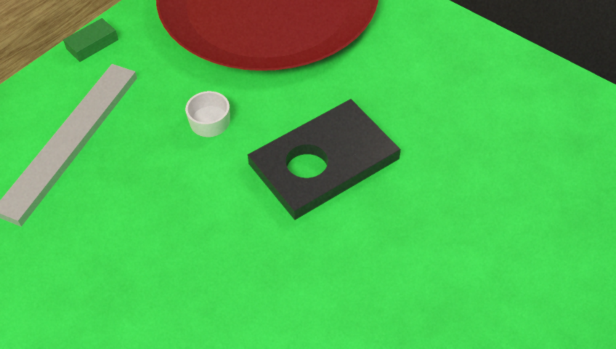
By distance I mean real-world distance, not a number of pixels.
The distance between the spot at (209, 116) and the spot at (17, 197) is 217 mm.
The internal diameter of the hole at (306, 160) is 44 mm.
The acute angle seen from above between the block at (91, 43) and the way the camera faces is 49 degrees.
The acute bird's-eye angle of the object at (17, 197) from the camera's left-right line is 66 degrees.
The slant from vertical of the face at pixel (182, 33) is 66 degrees.
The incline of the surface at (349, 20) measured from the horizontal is 22 degrees.
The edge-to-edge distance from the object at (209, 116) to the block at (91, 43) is 154 mm.
